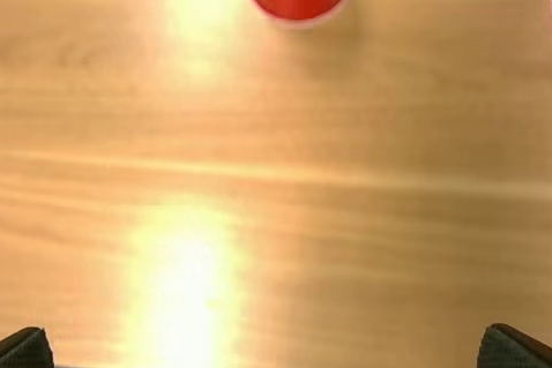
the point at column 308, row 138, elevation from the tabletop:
0 mm
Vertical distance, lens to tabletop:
375 mm
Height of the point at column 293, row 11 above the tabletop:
18 mm
